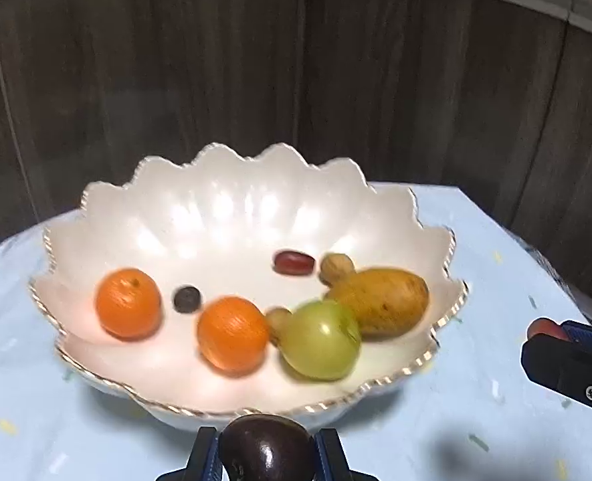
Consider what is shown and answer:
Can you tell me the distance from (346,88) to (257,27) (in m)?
0.158

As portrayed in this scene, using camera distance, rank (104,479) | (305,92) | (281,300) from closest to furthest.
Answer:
(104,479) < (281,300) < (305,92)

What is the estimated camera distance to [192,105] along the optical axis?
0.522 meters

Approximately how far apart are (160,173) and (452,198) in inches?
12.65

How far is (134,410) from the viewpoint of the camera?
0.704 ft

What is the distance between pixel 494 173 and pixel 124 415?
1.577 ft

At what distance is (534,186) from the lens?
1.447 feet

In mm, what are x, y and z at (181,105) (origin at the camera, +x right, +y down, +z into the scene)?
(-144, -184, 509)

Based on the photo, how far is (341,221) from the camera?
0.354m

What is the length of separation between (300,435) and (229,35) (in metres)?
0.538

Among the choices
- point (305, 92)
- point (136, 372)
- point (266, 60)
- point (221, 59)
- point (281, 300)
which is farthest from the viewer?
point (305, 92)

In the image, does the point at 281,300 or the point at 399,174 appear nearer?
the point at 281,300

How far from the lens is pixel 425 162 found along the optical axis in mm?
546

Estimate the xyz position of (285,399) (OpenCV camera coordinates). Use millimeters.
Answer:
(-5, 91, 223)

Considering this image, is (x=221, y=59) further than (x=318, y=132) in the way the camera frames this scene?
No

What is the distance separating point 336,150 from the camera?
65.2cm

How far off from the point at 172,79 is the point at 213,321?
1.236 ft

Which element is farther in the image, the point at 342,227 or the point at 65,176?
the point at 65,176

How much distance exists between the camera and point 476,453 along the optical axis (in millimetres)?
207

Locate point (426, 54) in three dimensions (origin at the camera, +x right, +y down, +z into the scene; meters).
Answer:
(0.167, -0.247, 0.477)

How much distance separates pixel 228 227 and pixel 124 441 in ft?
0.679

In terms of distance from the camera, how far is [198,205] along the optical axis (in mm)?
356

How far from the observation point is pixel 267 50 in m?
0.570
